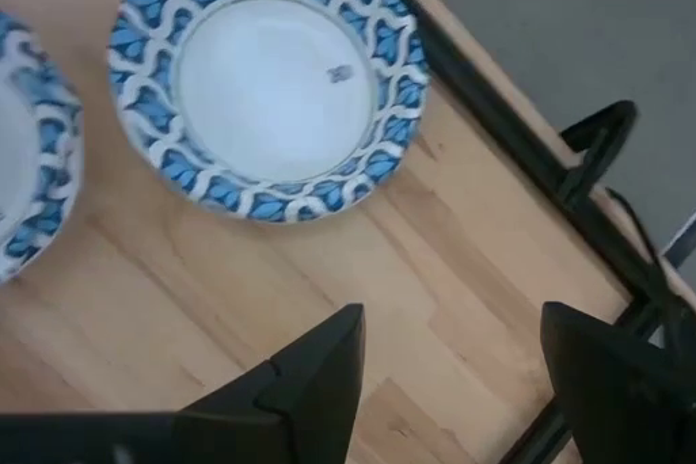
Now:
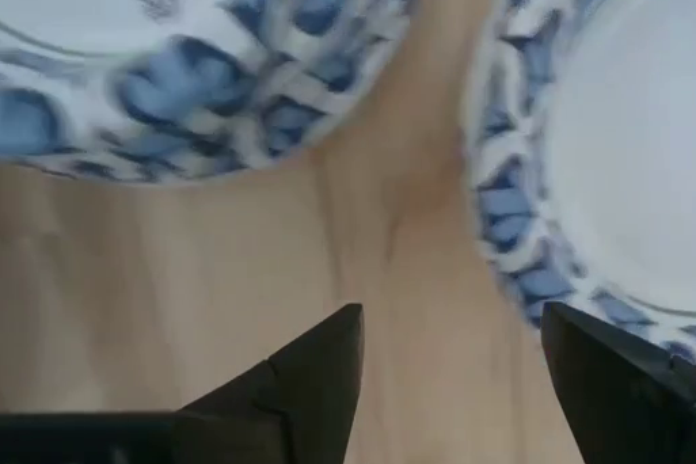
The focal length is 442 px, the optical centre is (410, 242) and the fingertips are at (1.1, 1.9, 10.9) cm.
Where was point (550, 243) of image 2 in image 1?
[219, 176]
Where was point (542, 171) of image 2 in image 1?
[201, 153]
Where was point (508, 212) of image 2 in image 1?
[180, 172]
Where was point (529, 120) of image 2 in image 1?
[171, 134]
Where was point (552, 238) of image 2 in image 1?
[224, 175]
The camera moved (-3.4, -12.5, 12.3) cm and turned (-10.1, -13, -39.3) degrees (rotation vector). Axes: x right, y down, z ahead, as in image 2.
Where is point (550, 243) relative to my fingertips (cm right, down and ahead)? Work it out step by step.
Same point in image 1: (219, 176)
Lens distortion: small
Corrected for the turn = (219, 176) rotated by (10.1, 13, 39.3) degrees = (423, 29)
Shift in y = 29 - 243 = -214 px
Pixels from centre = 29 - 242 = -213 px
Depth = (focal length * move down - pixels from centre * move ahead) / shift = (442 * (-12.5) - (-213) * 12.3) / (-214) = (-5525 - (-2619.9)) / (-214) = -2905.1 / (-214) = 13.6 cm
Right of the camera = (x - centre x) * depth / focal length = (550 - 410) * 13.6 / 442 = 4.3 cm
Down from the camera = (y - centre y) * depth / focal length = (243 - 242) * 13.6 / 442 = 0.0 cm
From the fingertips = (right, down, depth) - fingertips = (4.3, 0.0, 13.6) - (1.1, 1.9, 10.9) = (3.2, -1.9, 2.7) cm
Between the fingers? no
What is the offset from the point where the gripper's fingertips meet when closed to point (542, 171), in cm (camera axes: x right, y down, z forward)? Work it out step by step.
Same point in image 1: (201, 153)
Lens distortion: small
Corrected for the turn = (201, 153) rotated by (10.1, 13, 39.3) degrees = (424, -2)
Shift in y = -2 - 171 = -173 px
Pixels from centre = -2 - 242 = -244 px
Depth = (focal length * move down - pixels from centre * move ahead) / shift = (442 * (-12.5) - (-244) * 12.3) / (-173) = (-5525 - (-3001.2)) / (-173) = -2523.8 / (-173) = 14.6 cm
Right of the camera = (x - centre x) * depth / focal length = (542 - 410) * 14.6 / 442 = 4.4 cm
Down from the camera = (y - centre y) * depth / focal length = (171 - 242) * 14.6 / 442 = -2.3 cm
From the fingertips = (right, down, depth) - fingertips = (4.4, -2.3, 14.6) - (1.1, 1.9, 10.9) = (3.3, -4.2, 3.7) cm
Between the fingers? no
